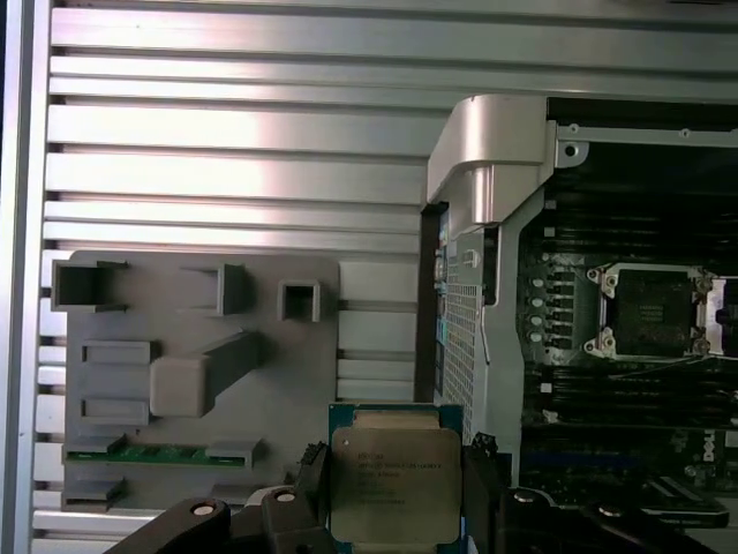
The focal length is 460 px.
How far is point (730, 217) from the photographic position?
0.342 metres

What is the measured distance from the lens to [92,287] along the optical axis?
361 millimetres

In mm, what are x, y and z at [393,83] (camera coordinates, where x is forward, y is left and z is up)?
(368, -21, 161)

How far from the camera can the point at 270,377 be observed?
36.5cm

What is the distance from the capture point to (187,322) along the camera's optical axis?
0.365m

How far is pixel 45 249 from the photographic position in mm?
374

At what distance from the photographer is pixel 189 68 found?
37.1 centimetres

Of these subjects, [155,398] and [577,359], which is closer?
[155,398]

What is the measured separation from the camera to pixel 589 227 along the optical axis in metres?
0.347

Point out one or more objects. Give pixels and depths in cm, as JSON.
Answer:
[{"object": "cpu", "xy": [393, 484], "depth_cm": 15.0}, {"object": "grey plastic fixture plate", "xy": [196, 369], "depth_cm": 22.6}]

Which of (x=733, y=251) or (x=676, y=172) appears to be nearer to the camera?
(x=676, y=172)

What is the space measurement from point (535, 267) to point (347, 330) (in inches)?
6.08

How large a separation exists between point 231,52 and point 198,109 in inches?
2.10

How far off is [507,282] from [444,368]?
0.368 ft

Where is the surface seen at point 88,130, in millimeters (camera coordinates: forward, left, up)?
(372, 230, 125)

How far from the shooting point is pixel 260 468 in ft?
1.197

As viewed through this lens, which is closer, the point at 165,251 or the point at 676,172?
the point at 676,172

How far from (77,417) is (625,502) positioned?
0.398m
